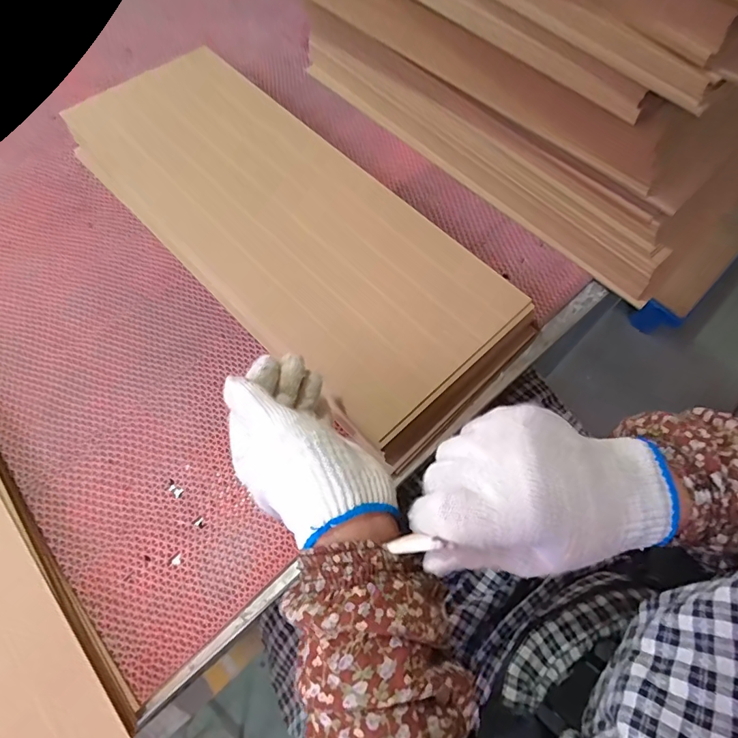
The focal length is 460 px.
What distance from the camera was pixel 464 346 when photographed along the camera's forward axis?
41.3cm

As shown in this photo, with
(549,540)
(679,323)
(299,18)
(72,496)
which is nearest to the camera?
(549,540)

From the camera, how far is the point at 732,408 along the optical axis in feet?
3.94

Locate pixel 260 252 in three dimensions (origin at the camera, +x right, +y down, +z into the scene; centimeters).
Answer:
(-10.6, -11.5, 45.6)

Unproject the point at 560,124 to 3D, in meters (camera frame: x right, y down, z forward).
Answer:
(0.173, -0.221, 0.419)

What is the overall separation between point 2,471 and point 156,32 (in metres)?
0.61

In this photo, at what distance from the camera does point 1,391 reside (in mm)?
427

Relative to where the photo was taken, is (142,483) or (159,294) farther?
(159,294)

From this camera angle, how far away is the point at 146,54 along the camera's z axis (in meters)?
0.62

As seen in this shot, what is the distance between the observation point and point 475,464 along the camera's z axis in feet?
0.84

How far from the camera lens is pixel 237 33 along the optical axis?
641mm

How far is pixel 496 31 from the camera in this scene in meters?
0.39

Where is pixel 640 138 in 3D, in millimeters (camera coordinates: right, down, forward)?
(223, -189, 379)

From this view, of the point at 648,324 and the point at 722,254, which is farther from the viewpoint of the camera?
the point at 648,324

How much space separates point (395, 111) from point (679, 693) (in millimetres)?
578

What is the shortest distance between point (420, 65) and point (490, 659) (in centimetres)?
56.5

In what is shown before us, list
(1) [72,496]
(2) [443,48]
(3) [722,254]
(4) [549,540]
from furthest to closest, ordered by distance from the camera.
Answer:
(3) [722,254]
(2) [443,48]
(1) [72,496]
(4) [549,540]

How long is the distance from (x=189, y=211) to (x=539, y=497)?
425mm

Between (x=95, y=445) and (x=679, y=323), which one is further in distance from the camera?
(x=679, y=323)

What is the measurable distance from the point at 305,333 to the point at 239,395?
0.415ft

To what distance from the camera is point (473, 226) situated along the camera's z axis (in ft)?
1.68

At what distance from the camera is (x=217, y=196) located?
47.7cm

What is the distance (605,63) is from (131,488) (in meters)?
0.51
